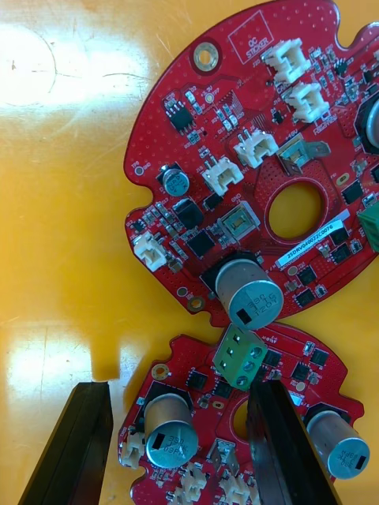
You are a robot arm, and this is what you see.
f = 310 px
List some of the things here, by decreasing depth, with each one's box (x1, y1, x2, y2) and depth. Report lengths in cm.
1. red circuit board: [118, 324, 364, 505], 11.6 cm
2. red circuit board: [124, 0, 379, 327], 7.6 cm

